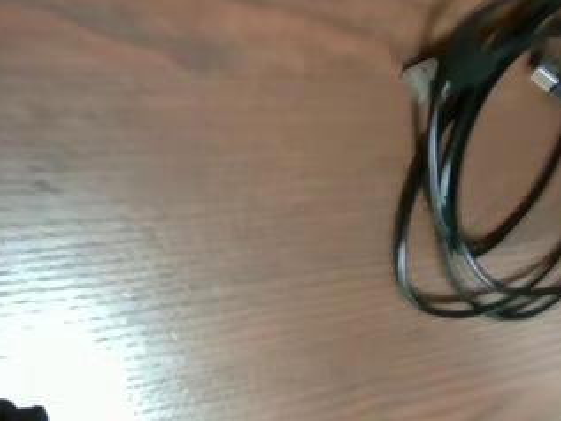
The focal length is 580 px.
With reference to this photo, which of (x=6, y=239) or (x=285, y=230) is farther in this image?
(x=285, y=230)

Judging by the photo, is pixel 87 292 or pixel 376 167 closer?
pixel 87 292

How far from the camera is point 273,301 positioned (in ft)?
0.718

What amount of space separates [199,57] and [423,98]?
91 mm

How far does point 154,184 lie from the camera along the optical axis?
0.182m

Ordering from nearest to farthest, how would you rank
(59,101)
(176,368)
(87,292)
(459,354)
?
1. (59,101)
2. (87,292)
3. (176,368)
4. (459,354)

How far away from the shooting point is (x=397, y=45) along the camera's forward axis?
20.7cm

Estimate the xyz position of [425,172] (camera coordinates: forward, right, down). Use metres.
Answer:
(0.231, 0.059, -0.015)

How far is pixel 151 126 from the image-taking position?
175mm

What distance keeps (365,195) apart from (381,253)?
0.096ft

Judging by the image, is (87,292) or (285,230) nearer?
(87,292)

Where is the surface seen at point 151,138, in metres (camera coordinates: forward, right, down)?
(0.176, -0.039, -0.021)

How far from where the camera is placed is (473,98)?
0.728ft

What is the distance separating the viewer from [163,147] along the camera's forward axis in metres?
0.179

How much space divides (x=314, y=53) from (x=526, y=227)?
15.2cm

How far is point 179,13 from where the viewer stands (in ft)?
0.552

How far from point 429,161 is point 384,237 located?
1.41 inches

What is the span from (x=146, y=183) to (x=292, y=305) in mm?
78

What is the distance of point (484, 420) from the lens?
318 mm

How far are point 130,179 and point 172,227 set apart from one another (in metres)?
0.022

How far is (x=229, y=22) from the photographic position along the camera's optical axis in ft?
0.576

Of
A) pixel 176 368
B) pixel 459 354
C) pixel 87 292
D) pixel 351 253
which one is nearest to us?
pixel 87 292

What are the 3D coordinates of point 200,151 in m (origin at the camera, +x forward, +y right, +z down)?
(0.185, -0.025, -0.019)
